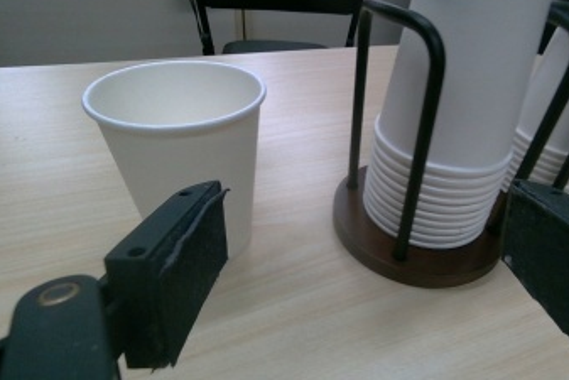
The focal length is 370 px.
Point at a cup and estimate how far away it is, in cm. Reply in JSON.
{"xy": [174, 108], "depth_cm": 19.8}
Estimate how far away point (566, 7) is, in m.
0.184
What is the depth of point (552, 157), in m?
0.216
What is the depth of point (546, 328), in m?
0.180
